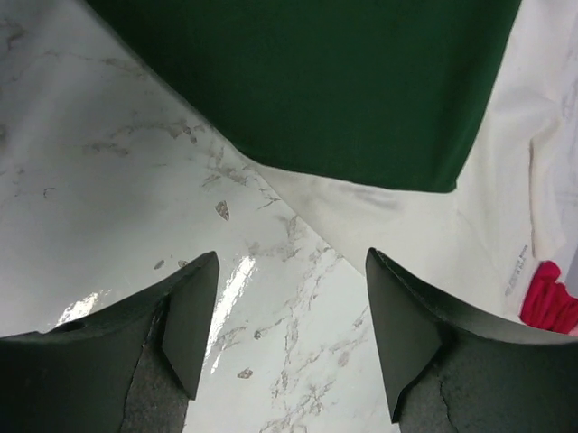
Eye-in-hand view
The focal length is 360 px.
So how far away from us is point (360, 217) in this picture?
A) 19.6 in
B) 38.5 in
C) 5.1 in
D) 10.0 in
D

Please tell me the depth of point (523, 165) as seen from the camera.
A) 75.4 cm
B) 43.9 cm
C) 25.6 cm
B

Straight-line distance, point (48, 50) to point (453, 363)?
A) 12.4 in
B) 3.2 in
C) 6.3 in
C

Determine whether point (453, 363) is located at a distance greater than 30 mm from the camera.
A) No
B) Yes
B

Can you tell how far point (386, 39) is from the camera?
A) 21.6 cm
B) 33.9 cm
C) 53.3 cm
A

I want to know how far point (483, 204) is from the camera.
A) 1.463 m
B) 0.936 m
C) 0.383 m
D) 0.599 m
C

